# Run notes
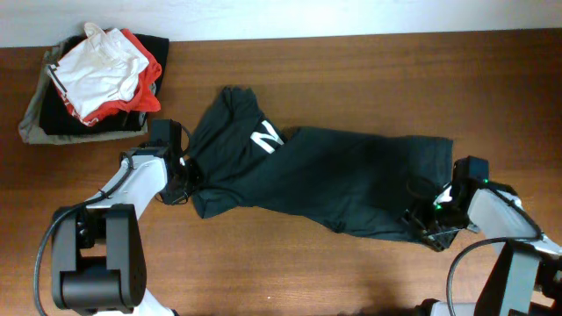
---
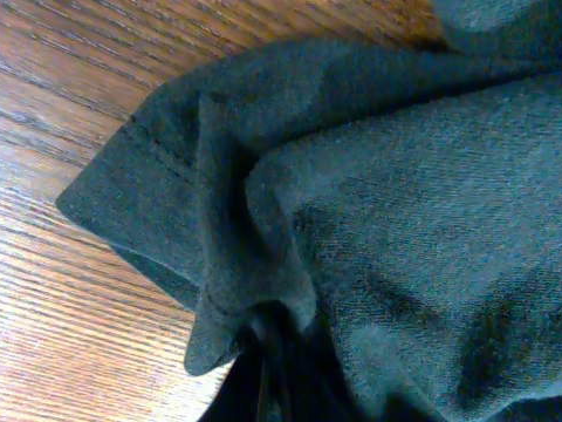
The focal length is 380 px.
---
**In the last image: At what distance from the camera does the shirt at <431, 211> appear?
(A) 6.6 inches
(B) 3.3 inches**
(B) 3.3 inches

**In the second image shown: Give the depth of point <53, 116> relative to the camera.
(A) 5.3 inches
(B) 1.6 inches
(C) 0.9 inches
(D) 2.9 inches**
(D) 2.9 inches

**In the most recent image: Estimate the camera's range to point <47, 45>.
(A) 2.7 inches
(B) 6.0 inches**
(A) 2.7 inches

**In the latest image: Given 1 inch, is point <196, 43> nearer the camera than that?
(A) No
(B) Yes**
(A) No

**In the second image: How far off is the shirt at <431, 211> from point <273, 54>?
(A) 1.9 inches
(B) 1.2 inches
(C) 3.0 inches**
(A) 1.9 inches

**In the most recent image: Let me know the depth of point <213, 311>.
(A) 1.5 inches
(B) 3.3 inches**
(B) 3.3 inches

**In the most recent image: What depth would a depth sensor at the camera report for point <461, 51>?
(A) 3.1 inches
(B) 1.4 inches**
(A) 3.1 inches

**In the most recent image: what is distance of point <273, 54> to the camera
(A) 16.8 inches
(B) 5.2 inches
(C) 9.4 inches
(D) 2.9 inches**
(D) 2.9 inches

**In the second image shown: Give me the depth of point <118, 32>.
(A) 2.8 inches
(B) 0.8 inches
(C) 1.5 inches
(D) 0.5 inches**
(A) 2.8 inches

